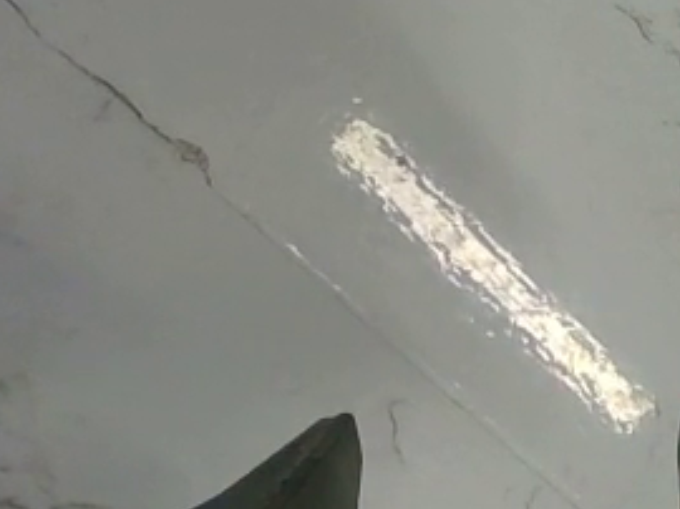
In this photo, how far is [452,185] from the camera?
0.194 meters

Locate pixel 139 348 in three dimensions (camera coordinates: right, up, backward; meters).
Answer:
(-0.034, -0.017, -0.182)

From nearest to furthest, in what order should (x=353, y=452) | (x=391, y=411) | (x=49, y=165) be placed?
(x=353, y=452) < (x=49, y=165) < (x=391, y=411)

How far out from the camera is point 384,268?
7.57 inches

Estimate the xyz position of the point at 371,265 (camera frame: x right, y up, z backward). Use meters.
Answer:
(0.006, -0.002, -0.192)

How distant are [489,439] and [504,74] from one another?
2.93 inches

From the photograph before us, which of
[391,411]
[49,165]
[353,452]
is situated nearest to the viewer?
[353,452]

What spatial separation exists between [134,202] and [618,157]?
0.317 ft

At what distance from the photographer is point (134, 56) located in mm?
177

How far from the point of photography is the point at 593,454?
8.23 inches

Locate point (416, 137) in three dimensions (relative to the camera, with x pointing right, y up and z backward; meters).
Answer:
(0.015, 0.022, -0.191)

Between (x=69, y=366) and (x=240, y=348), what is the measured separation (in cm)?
2.9

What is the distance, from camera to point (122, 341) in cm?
18.1

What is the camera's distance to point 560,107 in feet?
0.652

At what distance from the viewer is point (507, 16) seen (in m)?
0.194

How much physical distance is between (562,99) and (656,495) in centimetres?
9.2

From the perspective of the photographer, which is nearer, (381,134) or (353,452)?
(353,452)

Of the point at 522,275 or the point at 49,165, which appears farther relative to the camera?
the point at 522,275

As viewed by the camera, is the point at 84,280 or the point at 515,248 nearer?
the point at 84,280

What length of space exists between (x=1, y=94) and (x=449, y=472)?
0.351ft

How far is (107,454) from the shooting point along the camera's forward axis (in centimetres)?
18.2

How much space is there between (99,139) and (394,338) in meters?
0.064

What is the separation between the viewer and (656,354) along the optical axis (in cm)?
21.1
